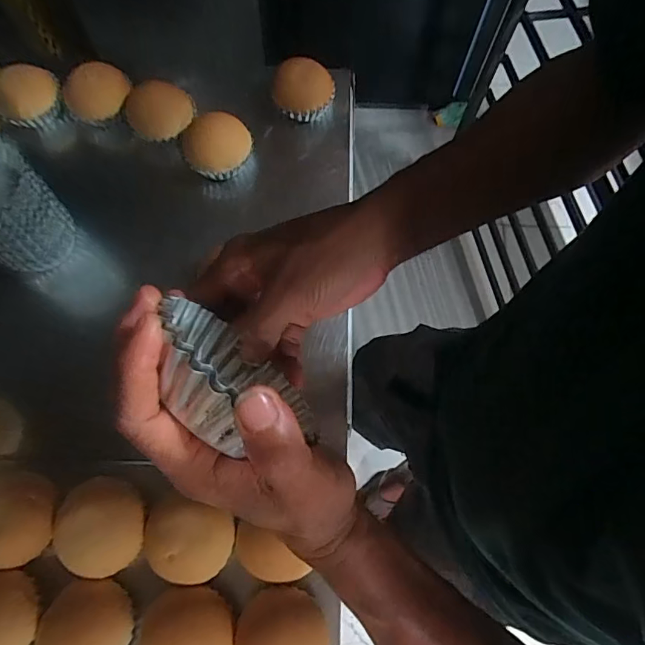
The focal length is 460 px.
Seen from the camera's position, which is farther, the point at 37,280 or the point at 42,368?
the point at 42,368

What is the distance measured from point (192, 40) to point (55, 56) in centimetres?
41.0

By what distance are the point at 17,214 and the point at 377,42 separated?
130.9 centimetres

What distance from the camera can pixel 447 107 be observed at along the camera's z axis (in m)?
1.494

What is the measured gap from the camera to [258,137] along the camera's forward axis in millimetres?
648

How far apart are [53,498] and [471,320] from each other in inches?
43.27

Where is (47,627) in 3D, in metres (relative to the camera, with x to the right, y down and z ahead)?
(-0.252, 0.280, 0.421)

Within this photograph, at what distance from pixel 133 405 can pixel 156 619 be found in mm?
348

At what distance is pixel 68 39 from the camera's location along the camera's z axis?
135.1 centimetres

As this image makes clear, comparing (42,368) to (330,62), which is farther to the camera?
(330,62)

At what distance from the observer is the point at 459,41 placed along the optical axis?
55.31 inches

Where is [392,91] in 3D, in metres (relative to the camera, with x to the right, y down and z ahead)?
(0.240, -0.792, 1.569)

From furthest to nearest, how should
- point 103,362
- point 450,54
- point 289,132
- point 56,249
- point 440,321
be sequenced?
point 450,54, point 440,321, point 103,362, point 289,132, point 56,249

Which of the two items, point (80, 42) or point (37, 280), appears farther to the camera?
point (80, 42)

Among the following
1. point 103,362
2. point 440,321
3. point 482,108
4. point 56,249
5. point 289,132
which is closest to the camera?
point 56,249

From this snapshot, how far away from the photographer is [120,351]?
2.516ft

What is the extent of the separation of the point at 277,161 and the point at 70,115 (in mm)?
305

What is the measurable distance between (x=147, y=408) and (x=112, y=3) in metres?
1.428

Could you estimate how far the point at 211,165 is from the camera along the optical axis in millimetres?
613

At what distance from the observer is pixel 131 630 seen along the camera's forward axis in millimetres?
456

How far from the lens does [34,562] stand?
473mm

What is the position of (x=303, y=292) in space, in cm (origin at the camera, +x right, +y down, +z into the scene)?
(-1.1, -1.7, 25.9)

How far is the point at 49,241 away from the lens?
549mm
